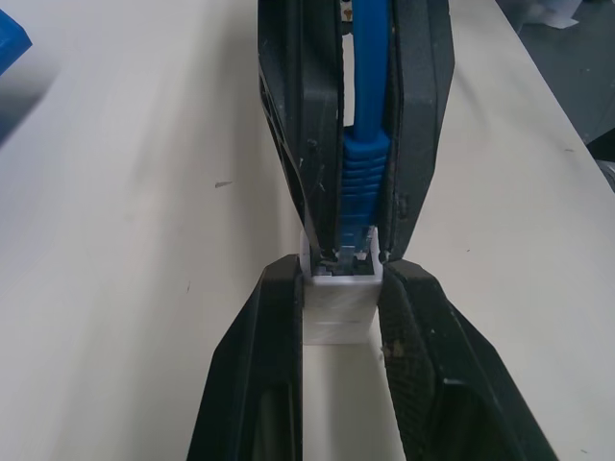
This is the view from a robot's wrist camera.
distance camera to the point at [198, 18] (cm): 21.2
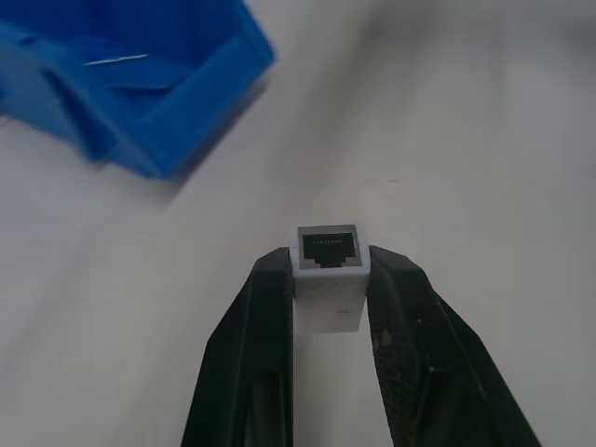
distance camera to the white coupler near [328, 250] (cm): 9.0
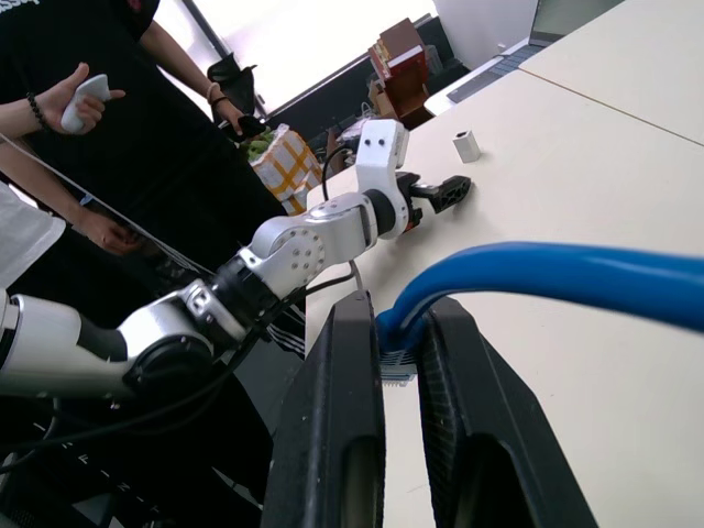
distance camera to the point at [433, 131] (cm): 66.5
